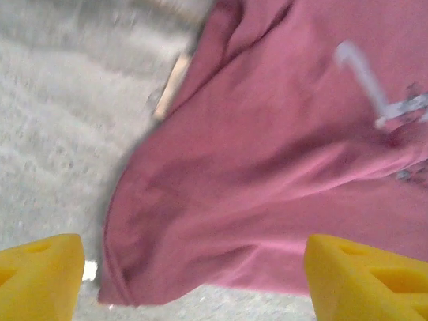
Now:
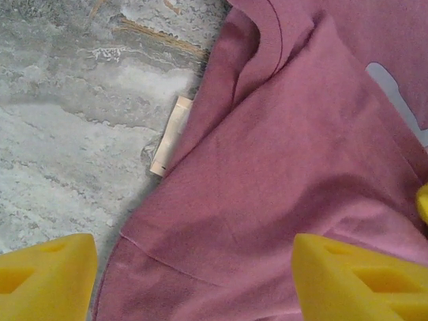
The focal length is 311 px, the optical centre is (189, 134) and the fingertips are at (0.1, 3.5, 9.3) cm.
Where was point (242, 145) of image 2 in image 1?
[229, 98]
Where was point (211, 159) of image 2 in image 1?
[203, 108]
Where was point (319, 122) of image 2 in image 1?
[292, 83]
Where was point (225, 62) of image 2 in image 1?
[217, 30]
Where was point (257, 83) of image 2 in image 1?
[243, 48]
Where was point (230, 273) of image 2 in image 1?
[219, 198]
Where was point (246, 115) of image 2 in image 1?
[233, 73]
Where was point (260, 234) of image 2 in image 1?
[244, 172]
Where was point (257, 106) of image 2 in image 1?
[242, 67]
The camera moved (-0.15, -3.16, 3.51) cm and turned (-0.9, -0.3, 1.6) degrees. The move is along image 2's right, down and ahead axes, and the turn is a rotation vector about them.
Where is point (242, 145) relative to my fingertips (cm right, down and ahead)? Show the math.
In image 1: (229, 98)
Lens distortion: small
Without the rotation = (229, 98) rotated by (0.9, 0.3, -1.6) degrees = (230, 92)
Shift in y = 92 − 145 = -53 px
Pixels from centre = 92 − 134 = -42 px
Depth = (focal length × move down − pixels from centre × move ahead) ÷ shift = (311 × (-3.16) − (-42) × 3.51) ÷ (-53) = (-982.76 − (-147.42)) ÷ (-53) = -835.34 ÷ (-53) = 15.8 cm
Right of the camera = (x − centre x) × depth ÷ focal length = (242 − 189) × 15.8 ÷ 311 = 2.7 cm
Down from the camera = (y − centre y) × depth ÷ focal length = (145 − 134) × 15.8 ÷ 311 = 0.6 cm
From the fingertips = (right, down, depth) − fingertips = (2.7, 0.6, 15.8) − (0.1, 3.5, 9.3) = (2.6, -2.9, 6.5) cm
Would closing now pinch that exact spot? no
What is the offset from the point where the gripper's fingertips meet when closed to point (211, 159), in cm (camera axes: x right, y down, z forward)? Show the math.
In image 1: (203, 108)
Lens distortion: small
Without the rotation = (203, 108) rotated by (0.9, 0.3, -1.6) degrees = (204, 103)
Shift in y = 103 − 159 = -56 px
Pixels from centre = 103 − 134 = -31 px
Depth = (focal length × move down − pixels from centre × move ahead) ÷ shift = (311 × (-3.16) − (-31) × 3.51) ÷ (-56) = (-982.76 − (-108.81)) ÷ (-56) = -873.95 ÷ (-56) = 15.6 cm
Right of the camera = (x − centre x) × depth ÷ focal length = (211 − 189) × 15.6 ÷ 311 = 1.1 cm
Down from the camera = (y − centre y) × depth ÷ focal length = (159 − 134) × 15.6 ÷ 311 = 1.3 cm
From the fingertips = (right, down, depth) − fingertips = (1.1, 1.3, 15.6) − (0.1, 3.5, 9.3) = (1.0, -2.2, 6.3) cm
Would closing now pinch that exact spot? no
